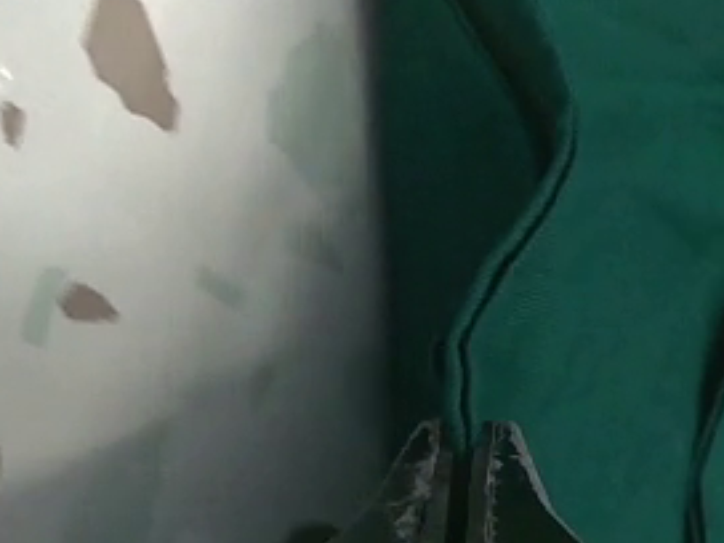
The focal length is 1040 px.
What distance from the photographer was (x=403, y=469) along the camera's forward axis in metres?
0.120

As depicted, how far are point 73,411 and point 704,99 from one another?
0.192 m

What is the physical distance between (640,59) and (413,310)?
102mm

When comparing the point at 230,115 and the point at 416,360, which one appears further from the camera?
the point at 416,360

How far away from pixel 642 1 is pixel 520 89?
90mm

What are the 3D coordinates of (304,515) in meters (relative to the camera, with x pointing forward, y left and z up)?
(0.176, 0.009, -0.040)

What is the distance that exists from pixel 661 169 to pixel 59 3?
16.5 centimetres

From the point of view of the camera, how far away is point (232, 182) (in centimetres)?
16.2

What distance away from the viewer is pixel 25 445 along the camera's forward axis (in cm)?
13.8

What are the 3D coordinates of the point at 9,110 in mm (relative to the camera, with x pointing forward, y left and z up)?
(135, 42, 20)

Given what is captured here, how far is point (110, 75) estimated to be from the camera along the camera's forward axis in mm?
146

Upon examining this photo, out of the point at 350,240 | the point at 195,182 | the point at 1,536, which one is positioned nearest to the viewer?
the point at 1,536

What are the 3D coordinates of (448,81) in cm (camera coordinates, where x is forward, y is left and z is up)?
(17.8, -1.5, 3.3)

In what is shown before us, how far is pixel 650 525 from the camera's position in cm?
25.8

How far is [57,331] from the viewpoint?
5.55 inches

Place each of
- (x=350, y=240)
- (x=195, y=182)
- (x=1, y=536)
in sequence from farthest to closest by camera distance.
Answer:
(x=350, y=240) → (x=195, y=182) → (x=1, y=536)

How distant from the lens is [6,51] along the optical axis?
0.134 metres

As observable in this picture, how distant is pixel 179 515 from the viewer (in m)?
0.157

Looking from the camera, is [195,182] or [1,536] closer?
[1,536]

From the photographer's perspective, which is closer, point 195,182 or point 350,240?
point 195,182

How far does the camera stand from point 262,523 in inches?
6.67

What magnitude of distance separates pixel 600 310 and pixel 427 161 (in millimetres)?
76

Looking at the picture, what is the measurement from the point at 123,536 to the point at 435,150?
80 millimetres
